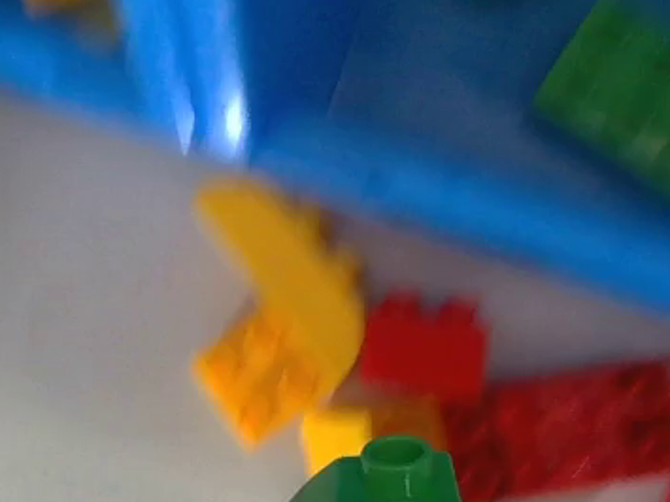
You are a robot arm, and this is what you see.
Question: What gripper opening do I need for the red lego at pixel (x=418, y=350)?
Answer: about 2.1 cm

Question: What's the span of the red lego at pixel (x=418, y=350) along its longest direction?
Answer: about 3.1 cm

